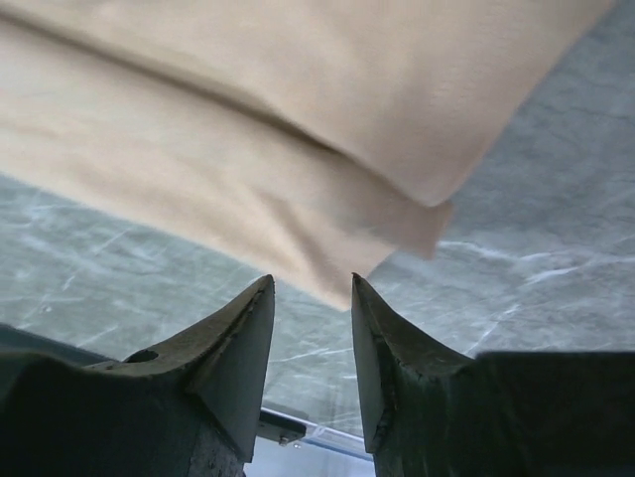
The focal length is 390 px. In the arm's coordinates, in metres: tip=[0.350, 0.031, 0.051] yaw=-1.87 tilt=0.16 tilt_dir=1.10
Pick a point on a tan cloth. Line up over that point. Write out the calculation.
Tan cloth: pixel (362, 109)
Going straight down, the gripper lands at: (326, 218)
Gap right in the picture ≈ 0.012 m
Gap up in the picture ≈ 0.055 m
Picture right, in the arm's axes = (cos(yaw), sin(yaw)) = (cos(-1.87), sin(-1.87)) = (-0.295, -0.956)
Picture up, in the arm's axes = (-sin(yaw), cos(yaw)) = (0.956, -0.295)
Move = gap right * picture right + gap up * picture up = 0.012 * (-0.295, -0.956) + 0.055 * (0.956, -0.295) = (0.049, -0.028) m
Goal = tip + move = (0.350, 0.031) + (0.049, -0.028) = (0.399, 0.003) m
Distance to move = sqrt(0.049^2 + (-0.028)^2) = 0.056 m
Lined up before moving (within 0.02 m)? 0.056 >= 0.02, so no
